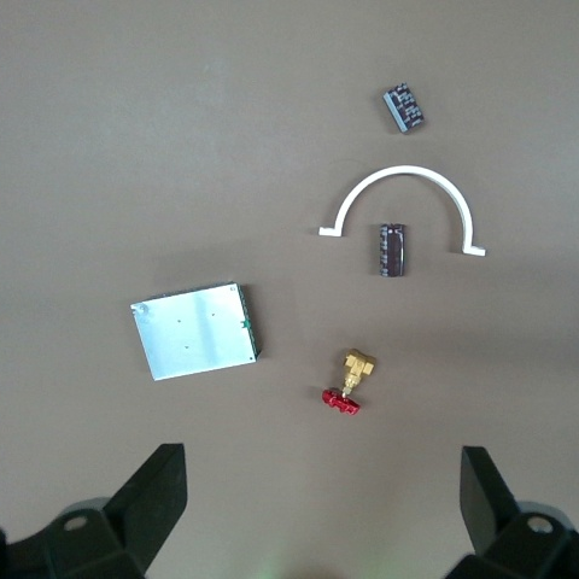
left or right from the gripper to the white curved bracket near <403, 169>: right
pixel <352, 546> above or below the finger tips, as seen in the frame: below
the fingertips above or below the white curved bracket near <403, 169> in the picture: below
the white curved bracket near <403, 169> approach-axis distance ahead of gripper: 15.2 in
